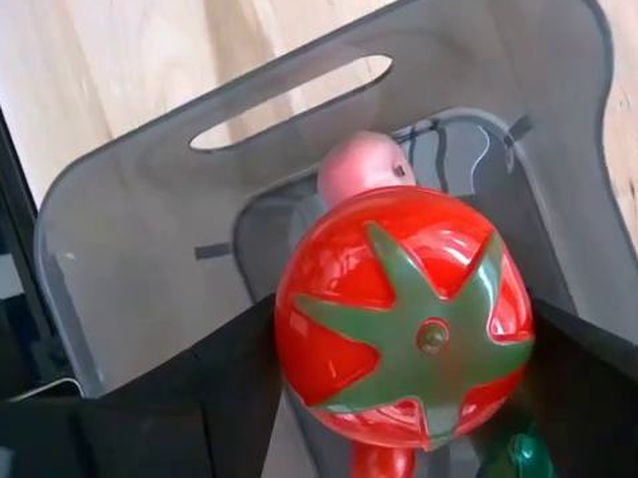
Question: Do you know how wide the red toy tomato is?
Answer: Roughly 48 mm

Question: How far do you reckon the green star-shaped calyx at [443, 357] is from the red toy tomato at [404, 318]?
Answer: Roughly 10 mm

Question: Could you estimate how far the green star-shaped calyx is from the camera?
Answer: Roughly 78 mm

